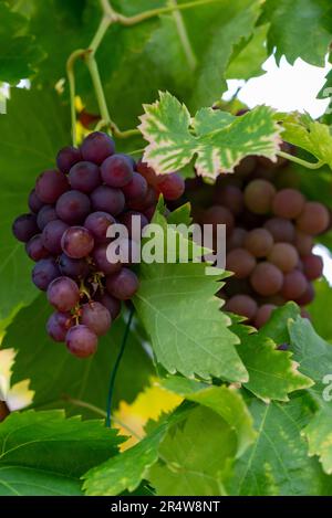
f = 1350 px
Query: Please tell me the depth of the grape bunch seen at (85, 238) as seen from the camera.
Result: Approximately 31.7 in
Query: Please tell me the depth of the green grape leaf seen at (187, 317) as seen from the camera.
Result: Approximately 31.4 in
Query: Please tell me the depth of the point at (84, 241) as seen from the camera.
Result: Approximately 31.6 in
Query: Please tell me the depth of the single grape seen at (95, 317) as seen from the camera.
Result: Approximately 31.6 in
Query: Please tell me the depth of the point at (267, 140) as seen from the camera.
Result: Approximately 29.5 in
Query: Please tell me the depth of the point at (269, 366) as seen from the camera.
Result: Approximately 31.8 in
